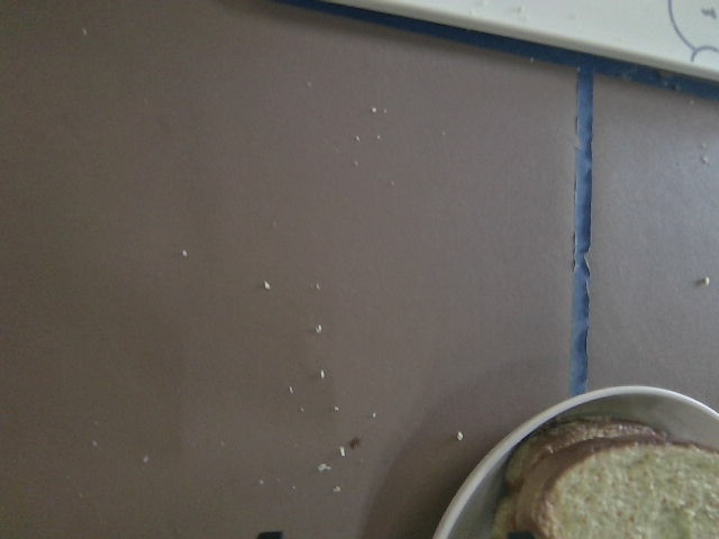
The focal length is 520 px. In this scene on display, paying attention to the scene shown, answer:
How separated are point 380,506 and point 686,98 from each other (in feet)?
0.878

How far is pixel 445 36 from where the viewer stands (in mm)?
246

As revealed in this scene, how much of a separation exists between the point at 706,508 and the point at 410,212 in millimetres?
157

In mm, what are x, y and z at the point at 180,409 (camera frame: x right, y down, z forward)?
(-69, 53, 202)

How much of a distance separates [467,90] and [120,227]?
0.543 feet

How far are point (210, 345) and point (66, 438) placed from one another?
0.060 meters

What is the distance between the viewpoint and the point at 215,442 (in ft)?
0.670

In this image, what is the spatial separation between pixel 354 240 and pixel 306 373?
0.196 feet

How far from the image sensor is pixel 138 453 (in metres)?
0.197

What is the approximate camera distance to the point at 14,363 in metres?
0.187

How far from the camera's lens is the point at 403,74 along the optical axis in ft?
0.783

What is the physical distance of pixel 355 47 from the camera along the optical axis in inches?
9.18

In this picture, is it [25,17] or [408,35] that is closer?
[25,17]

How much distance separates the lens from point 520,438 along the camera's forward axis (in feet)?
0.741

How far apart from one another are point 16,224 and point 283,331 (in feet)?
0.348

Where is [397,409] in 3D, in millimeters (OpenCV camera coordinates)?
(16, 59, 226)

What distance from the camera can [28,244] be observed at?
0.191m

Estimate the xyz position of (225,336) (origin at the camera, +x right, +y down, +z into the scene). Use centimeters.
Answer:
(-5.4, 2.5, 20.8)

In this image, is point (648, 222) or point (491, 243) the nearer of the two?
point (491, 243)

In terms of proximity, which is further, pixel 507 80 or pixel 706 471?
pixel 507 80

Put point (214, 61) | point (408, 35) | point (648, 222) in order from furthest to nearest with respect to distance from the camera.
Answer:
point (648, 222) > point (408, 35) > point (214, 61)

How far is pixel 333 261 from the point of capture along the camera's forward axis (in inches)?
8.78

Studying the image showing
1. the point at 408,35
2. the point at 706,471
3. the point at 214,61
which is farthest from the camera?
the point at 408,35
